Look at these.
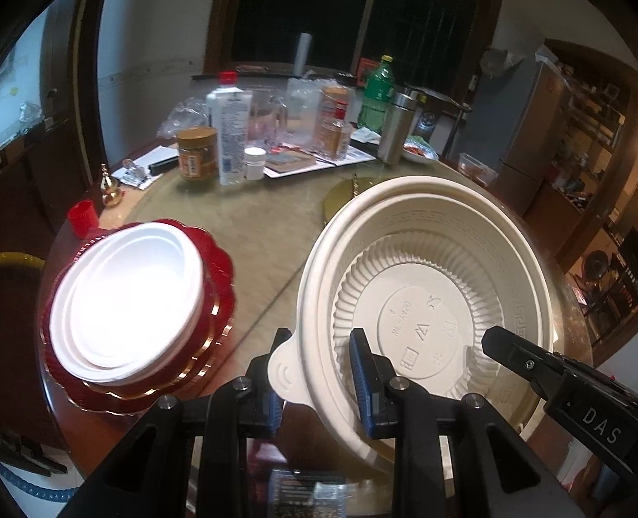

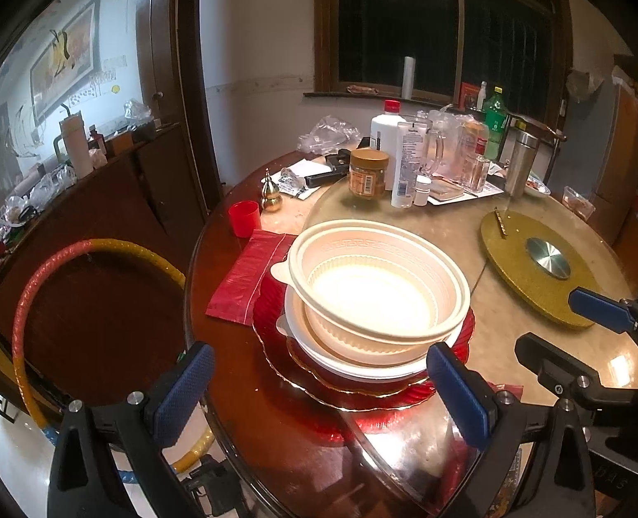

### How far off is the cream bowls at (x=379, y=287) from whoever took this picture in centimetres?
22.3 centimeters

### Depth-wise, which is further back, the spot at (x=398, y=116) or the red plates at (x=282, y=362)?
the spot at (x=398, y=116)

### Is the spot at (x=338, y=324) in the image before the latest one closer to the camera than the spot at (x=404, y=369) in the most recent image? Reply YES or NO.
YES

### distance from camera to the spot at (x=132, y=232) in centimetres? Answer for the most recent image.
83.7 centimeters

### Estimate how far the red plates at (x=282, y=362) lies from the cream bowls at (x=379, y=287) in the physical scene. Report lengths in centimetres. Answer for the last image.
10.8 centimeters

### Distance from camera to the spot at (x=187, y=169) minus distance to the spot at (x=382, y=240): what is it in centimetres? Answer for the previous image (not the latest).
22.8 centimeters

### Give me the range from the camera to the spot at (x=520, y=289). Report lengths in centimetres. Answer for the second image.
29.1 centimeters

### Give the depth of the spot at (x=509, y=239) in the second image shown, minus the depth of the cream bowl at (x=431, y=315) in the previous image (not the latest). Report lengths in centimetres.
24.5 centimeters

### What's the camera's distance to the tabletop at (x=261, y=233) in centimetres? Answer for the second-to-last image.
35.7 centimeters

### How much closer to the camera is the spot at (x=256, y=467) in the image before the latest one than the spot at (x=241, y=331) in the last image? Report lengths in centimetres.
12.8 centimeters

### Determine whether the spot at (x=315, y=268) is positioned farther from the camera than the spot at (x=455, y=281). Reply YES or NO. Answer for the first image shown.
NO

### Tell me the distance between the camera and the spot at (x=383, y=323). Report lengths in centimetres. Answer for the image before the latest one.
13.0 centimeters

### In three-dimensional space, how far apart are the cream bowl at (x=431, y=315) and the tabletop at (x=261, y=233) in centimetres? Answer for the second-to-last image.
27.5 centimeters

